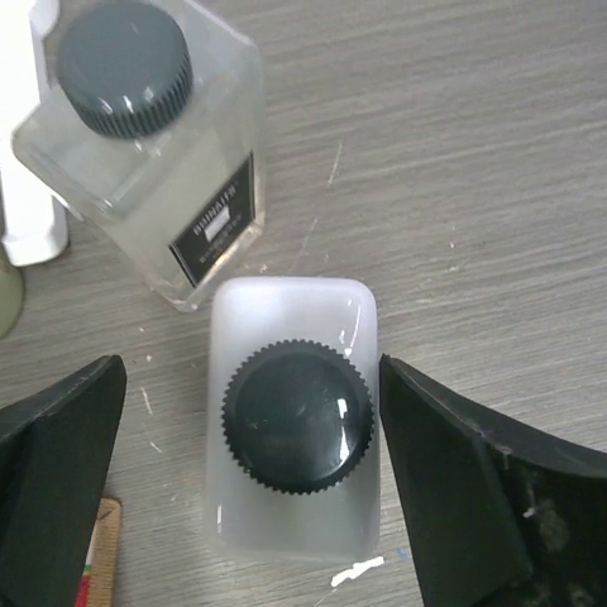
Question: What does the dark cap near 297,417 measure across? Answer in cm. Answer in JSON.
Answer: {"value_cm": 3.4}

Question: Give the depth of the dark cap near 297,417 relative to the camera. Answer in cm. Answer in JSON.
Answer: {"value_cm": 11.2}

